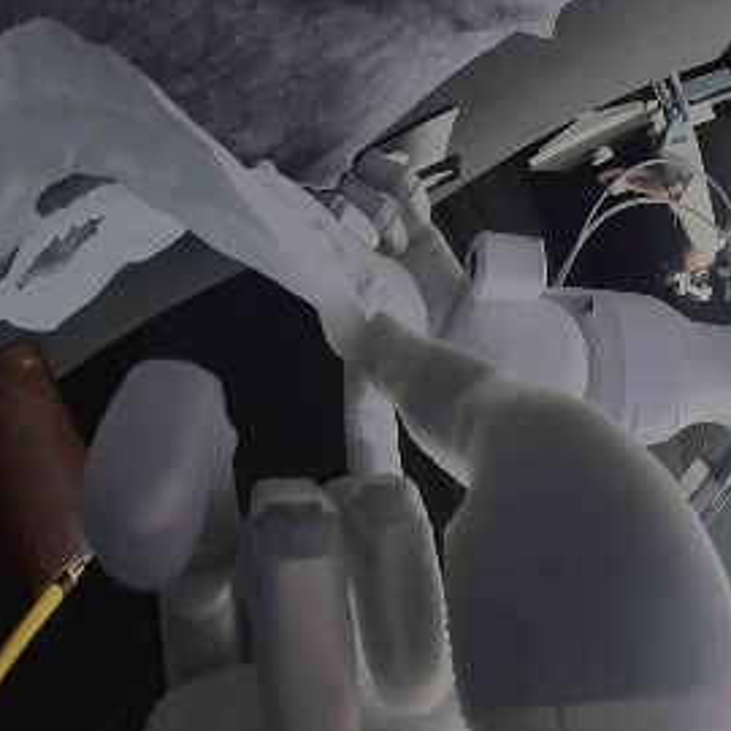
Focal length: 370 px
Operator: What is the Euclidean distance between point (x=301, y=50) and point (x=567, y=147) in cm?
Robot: Around 153.7 cm.
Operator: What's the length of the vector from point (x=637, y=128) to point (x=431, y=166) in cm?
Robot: Around 136.3 cm.
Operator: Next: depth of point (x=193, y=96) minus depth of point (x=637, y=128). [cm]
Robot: Around -101.4 cm.
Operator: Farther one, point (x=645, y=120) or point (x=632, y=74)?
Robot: Point (x=645, y=120).
